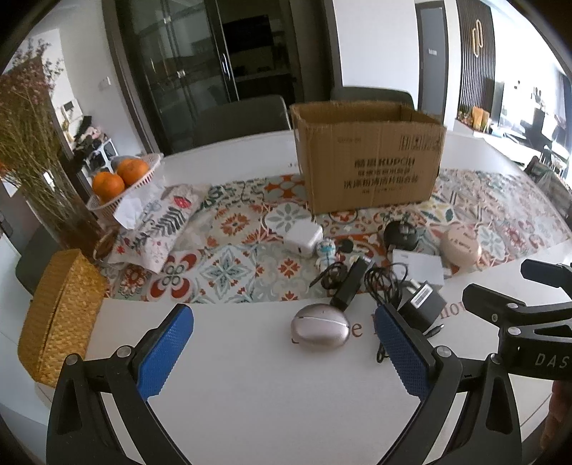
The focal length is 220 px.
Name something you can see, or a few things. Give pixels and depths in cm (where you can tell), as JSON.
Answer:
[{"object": "silver oval case", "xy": [320, 329], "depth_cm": 21.0}, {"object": "floral tissue pouch", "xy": [161, 222], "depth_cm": 33.3}, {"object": "open cardboard box", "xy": [368, 154], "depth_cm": 26.8}, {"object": "woven yellow box", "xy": [57, 315]}]

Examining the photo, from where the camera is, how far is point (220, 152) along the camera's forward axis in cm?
62.2

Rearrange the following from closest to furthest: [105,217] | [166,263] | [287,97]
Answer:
[166,263]
[105,217]
[287,97]

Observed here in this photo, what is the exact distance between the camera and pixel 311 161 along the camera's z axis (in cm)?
27.8

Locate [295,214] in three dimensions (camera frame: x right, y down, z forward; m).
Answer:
(0.020, -0.050, 0.373)

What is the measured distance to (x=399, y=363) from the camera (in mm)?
76

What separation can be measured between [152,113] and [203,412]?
6.308 ft

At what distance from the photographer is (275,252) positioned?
1.056ft

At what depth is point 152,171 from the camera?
46.2 centimetres

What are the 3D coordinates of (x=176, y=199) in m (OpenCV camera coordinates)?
(-0.198, -0.080, 0.368)

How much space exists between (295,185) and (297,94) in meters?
1.448

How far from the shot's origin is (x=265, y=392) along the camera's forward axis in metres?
0.195

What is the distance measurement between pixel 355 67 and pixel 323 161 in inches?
53.66

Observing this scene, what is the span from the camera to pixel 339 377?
0.641 feet

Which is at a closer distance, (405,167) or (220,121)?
(405,167)

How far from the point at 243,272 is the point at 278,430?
213mm

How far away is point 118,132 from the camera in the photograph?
1279mm

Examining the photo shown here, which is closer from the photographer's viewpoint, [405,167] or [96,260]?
[405,167]
